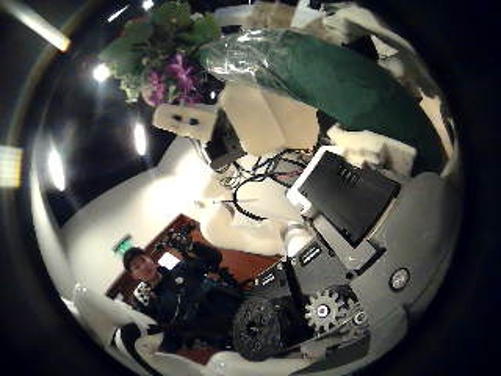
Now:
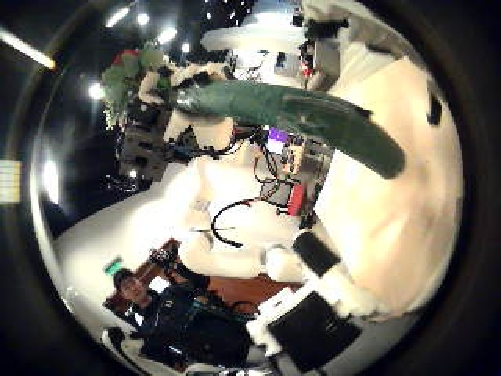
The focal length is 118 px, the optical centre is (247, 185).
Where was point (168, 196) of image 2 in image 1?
[179, 173]
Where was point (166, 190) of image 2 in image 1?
[177, 167]
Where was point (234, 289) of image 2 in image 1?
[244, 266]
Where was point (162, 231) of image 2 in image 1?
[173, 207]
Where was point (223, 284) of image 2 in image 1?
[231, 260]
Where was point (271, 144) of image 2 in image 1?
hidden
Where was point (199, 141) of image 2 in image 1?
moved
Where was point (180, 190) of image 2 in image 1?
[192, 167]
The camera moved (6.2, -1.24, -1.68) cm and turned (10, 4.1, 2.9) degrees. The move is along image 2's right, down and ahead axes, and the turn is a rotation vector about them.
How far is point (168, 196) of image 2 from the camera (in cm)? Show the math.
Match in image 1: (179, 173)
Lens distortion: too large to triangulate
Depth by eye ≈ 200.4 cm
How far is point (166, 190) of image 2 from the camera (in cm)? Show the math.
Match in image 1: (177, 167)
Lens distortion: too large to triangulate
Depth by eye ≈ 208.9 cm
